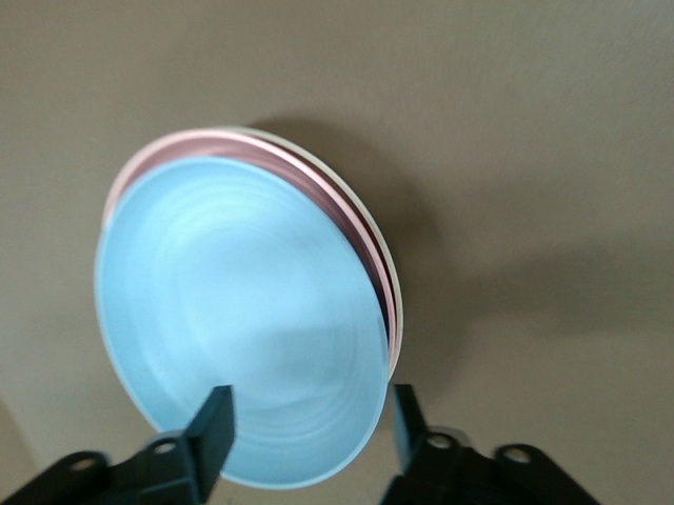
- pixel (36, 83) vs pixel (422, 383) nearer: pixel (422, 383)
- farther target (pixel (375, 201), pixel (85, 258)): pixel (85, 258)
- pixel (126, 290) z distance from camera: 25 cm
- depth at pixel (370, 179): 23 cm
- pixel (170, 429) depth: 25 cm
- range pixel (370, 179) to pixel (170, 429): 19 cm
